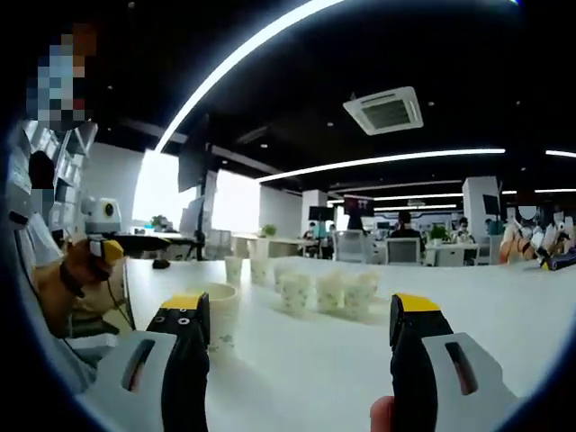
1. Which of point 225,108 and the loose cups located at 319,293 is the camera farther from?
Point 225,108
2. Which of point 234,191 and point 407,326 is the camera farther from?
Point 234,191
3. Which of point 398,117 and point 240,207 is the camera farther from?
Point 240,207
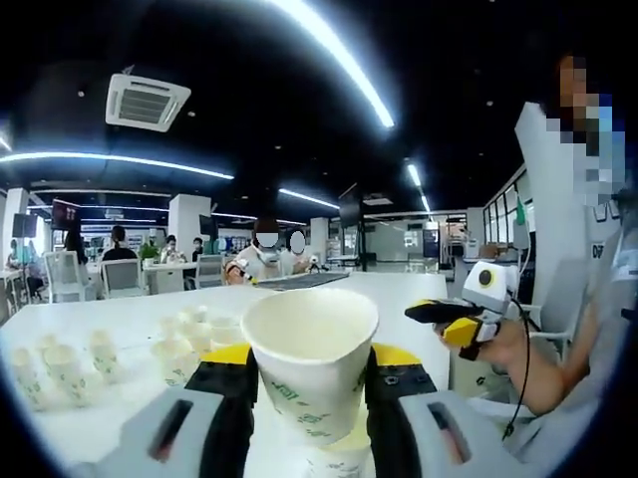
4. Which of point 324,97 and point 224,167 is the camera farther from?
Point 224,167
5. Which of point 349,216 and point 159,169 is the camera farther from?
Point 159,169
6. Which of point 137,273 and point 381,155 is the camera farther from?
Point 381,155
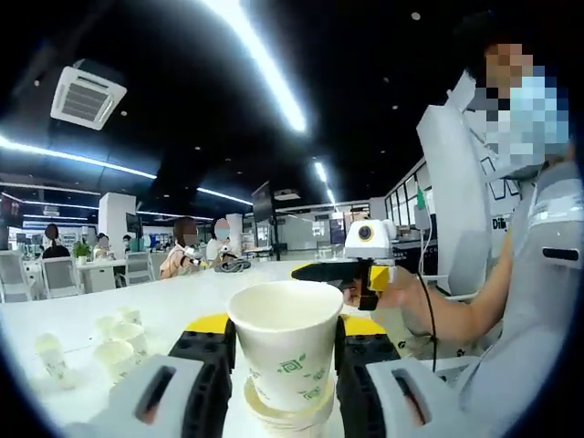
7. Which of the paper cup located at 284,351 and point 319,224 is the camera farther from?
Point 319,224
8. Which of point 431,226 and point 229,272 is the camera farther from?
Point 431,226
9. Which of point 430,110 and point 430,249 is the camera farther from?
Point 430,249
